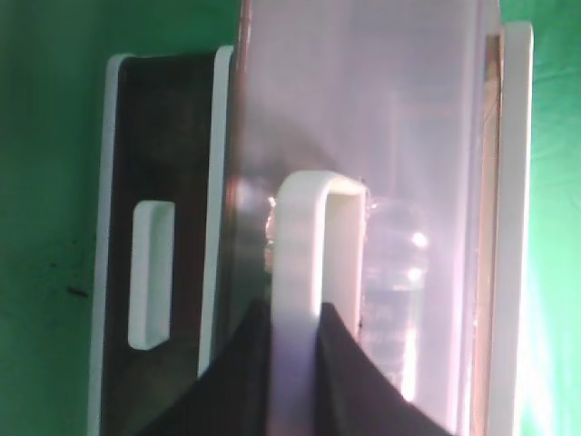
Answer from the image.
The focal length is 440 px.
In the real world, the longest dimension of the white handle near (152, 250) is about 8.5 cm.
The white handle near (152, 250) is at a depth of 26.0 cm.
